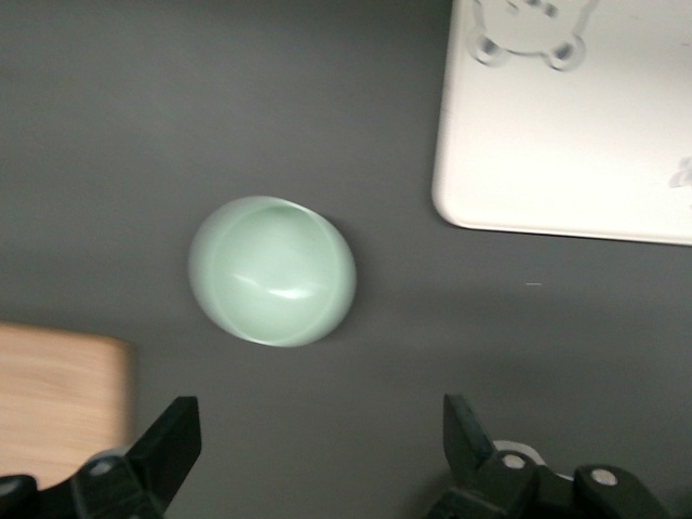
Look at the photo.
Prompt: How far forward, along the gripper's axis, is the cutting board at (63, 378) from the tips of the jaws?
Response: Approximately 27.8 cm.

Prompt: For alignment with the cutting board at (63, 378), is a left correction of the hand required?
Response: Yes.

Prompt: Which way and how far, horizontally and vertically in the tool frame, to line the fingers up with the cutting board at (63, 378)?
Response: Left: 29.9 cm, down: 8.7 cm.

